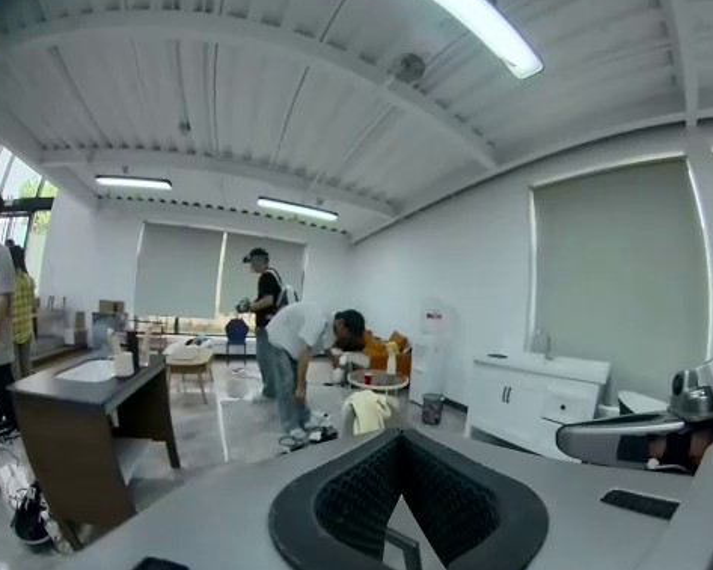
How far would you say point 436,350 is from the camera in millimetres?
2381

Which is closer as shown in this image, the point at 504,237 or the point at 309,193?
the point at 504,237

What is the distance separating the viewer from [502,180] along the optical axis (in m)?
2.154

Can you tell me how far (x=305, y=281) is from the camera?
475.5cm

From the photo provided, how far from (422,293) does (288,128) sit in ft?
8.189

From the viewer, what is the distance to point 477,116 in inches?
64.73

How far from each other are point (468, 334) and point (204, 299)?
4.507 m

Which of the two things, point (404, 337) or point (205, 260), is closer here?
point (404, 337)

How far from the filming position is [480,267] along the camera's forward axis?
2275mm

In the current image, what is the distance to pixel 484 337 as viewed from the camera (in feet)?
6.801

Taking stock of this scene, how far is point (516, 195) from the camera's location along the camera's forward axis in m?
1.994

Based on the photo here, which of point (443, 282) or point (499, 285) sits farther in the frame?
point (443, 282)

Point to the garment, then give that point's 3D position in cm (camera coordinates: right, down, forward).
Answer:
(362,413), at (0.9, 38.1, 61.1)

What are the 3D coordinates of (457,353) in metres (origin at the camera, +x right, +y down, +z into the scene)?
(1.138, 0.767, 2.331)

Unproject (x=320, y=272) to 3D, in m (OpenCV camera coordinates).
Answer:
(-0.766, -0.276, 4.893)

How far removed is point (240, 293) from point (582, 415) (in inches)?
201.04

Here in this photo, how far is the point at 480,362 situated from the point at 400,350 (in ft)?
5.253

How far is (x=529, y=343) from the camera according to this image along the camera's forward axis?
1.653 m
